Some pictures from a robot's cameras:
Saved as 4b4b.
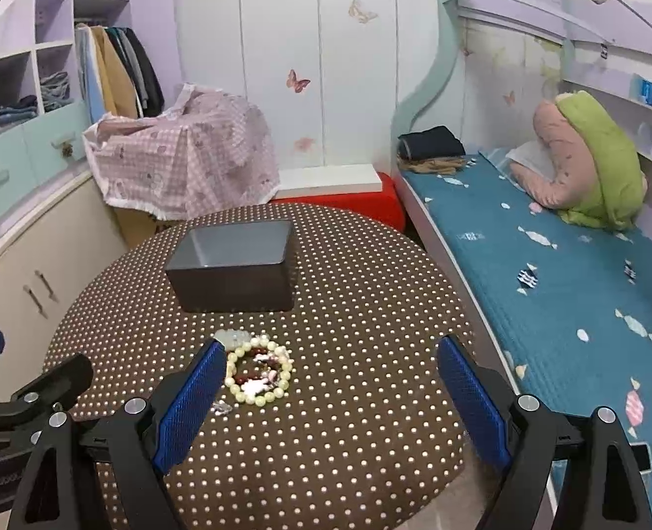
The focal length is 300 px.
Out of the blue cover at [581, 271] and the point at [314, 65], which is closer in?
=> The blue cover at [581, 271] is nearer the lens.
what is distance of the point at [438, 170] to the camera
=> The depth is 139.0 cm.
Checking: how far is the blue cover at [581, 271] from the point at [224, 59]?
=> Roughly 185.6 cm in a straight line.
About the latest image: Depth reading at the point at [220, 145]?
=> About 103.7 cm.
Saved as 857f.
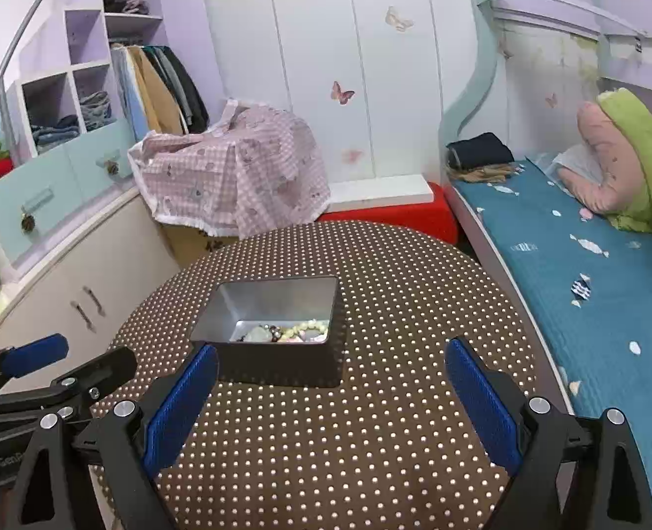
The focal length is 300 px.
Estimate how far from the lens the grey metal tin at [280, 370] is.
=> 27.9 cm, roughly.
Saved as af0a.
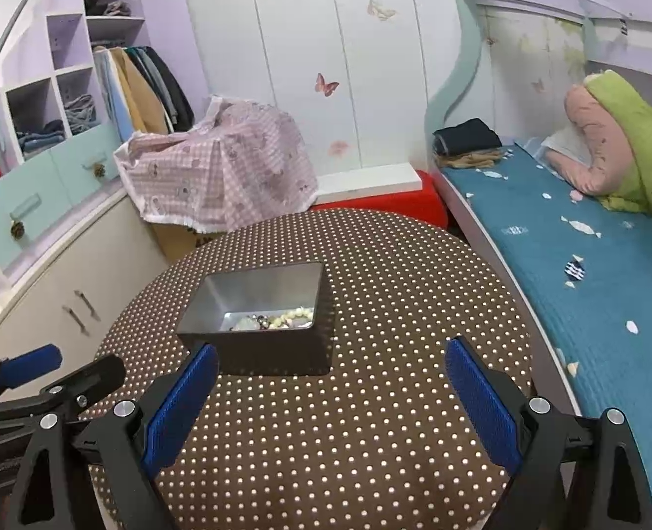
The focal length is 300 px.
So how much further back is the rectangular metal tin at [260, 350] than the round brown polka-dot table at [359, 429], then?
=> Depth difference is 3.6 cm.
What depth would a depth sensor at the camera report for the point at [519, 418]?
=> It's 6.1 cm away.
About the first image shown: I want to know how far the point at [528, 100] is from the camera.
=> Looks like 136.1 cm.
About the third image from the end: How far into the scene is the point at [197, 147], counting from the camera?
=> 88.8 cm from the camera.
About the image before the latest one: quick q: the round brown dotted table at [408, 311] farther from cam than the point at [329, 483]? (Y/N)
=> Y
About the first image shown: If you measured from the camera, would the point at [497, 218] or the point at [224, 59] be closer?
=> That's the point at [497, 218].
